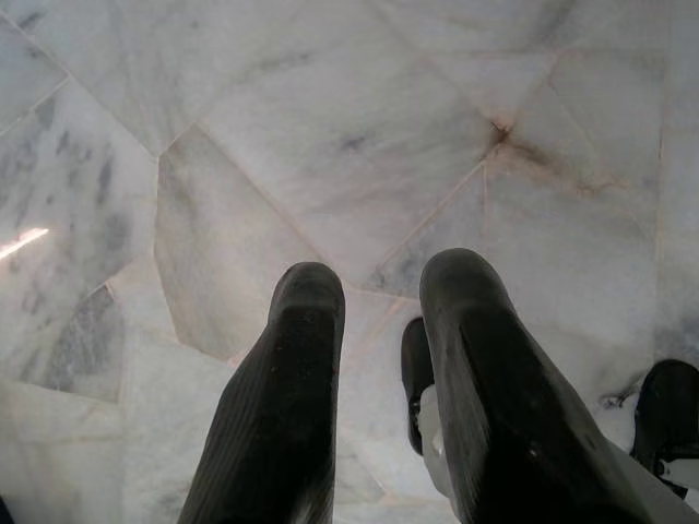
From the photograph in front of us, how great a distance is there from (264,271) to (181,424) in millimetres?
280

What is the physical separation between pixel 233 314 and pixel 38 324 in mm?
335

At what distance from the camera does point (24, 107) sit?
73.3 cm

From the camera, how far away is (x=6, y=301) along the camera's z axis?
2.393ft

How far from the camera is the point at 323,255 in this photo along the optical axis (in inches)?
26.51

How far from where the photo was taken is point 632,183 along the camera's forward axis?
63.1 cm

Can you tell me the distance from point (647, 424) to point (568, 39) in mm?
561

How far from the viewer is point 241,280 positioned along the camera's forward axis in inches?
27.03

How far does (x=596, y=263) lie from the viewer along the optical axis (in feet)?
2.078

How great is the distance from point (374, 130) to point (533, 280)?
324 millimetres

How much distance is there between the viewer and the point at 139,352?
2.309 ft

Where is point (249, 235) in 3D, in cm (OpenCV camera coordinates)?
(-16.1, -3.4, 68.7)

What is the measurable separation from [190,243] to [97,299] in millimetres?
183

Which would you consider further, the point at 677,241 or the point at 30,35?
the point at 30,35

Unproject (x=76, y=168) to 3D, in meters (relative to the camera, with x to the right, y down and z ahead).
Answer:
(-0.454, -0.144, 0.720)

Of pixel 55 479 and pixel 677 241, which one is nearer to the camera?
pixel 677 241

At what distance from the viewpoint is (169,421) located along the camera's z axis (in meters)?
0.698

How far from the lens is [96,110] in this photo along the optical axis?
2.358 feet

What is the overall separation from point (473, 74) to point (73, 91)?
64.4cm

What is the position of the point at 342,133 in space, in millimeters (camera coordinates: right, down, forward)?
(-16, -188, 673)
